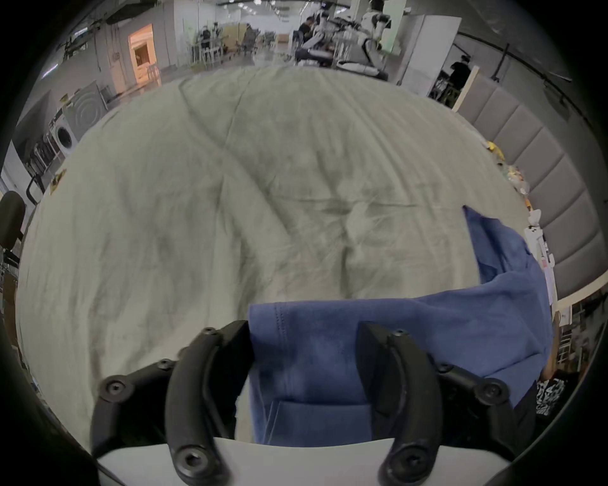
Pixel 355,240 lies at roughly 139 mm from the camera.
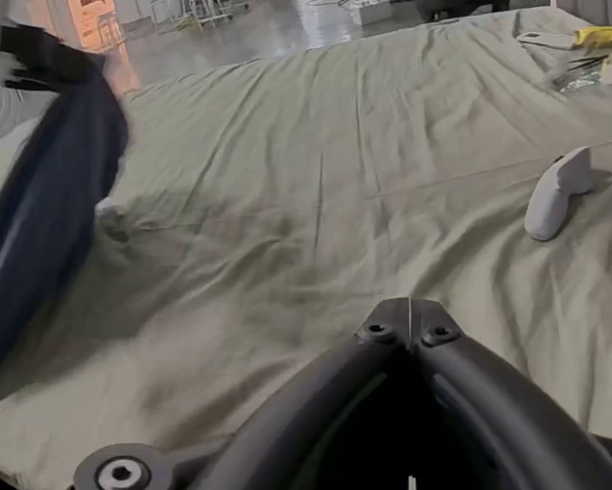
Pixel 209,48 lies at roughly 4018 mm from the camera.
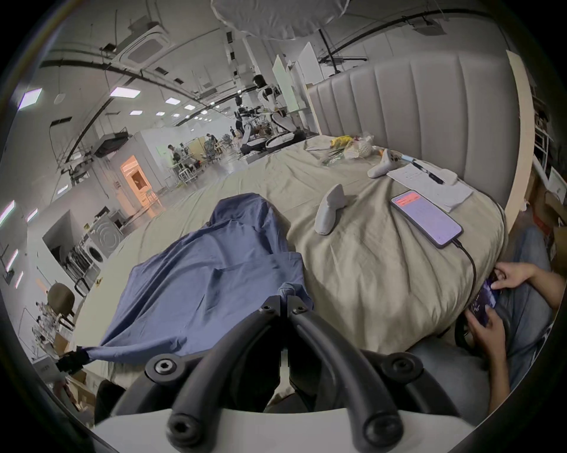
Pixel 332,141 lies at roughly 731 mm from the camera.
